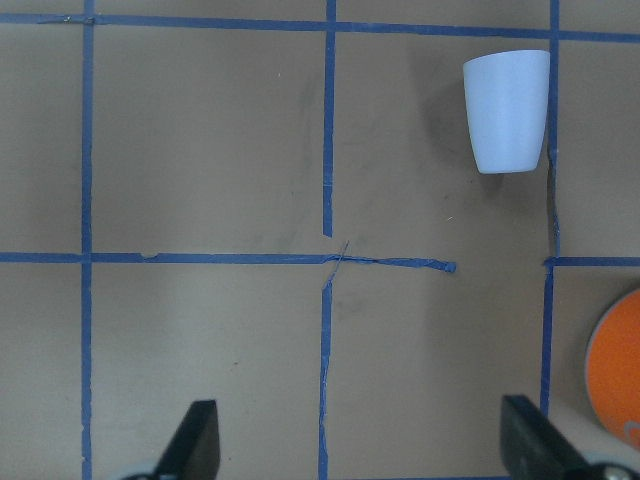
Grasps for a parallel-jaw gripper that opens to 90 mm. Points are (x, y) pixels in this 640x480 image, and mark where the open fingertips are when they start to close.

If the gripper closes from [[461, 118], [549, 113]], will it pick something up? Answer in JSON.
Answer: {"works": true}

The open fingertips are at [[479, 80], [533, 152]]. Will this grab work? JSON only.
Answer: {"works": false, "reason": "too_narrow"}

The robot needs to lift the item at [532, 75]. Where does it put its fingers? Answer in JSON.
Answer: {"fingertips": [[462, 120], [550, 113]]}

